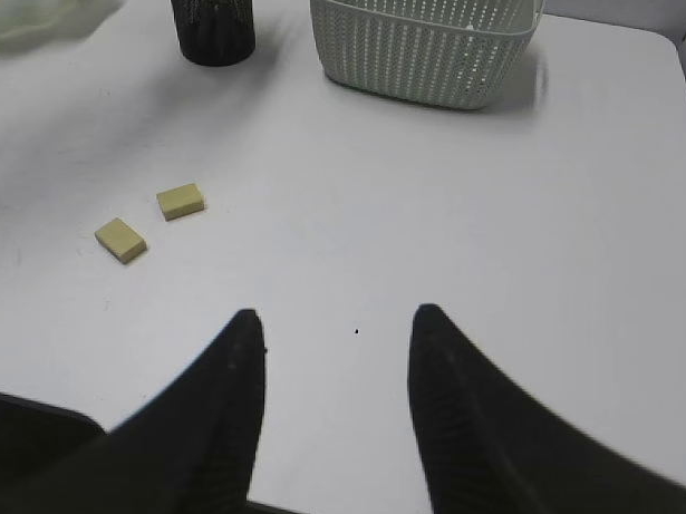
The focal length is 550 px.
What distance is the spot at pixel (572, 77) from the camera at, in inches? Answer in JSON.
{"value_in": 21.5}
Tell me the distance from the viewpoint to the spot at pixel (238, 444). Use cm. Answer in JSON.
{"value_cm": 9.4}
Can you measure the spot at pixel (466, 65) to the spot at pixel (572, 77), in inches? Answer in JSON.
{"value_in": 6.1}
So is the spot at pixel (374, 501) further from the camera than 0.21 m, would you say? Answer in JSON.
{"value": true}
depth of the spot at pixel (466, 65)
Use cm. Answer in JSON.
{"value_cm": 46.0}
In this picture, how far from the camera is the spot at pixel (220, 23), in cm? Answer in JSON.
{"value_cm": 50.0}
